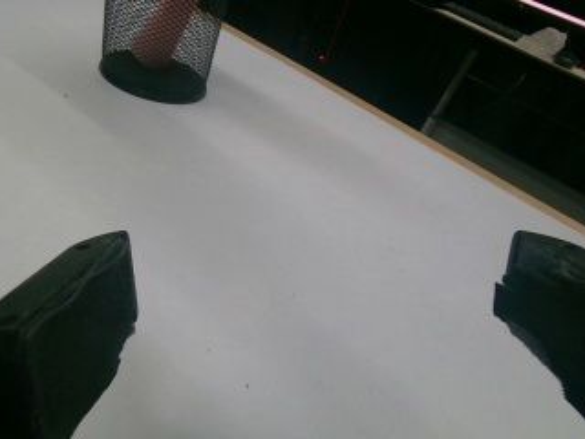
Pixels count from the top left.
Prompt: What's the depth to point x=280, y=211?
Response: 9.4 in

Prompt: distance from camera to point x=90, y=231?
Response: 6.9 in

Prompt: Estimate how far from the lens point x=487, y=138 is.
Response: 64.0 in

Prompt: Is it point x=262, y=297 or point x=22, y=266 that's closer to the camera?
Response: point x=22, y=266

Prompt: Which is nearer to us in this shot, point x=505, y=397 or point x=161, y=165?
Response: point x=505, y=397

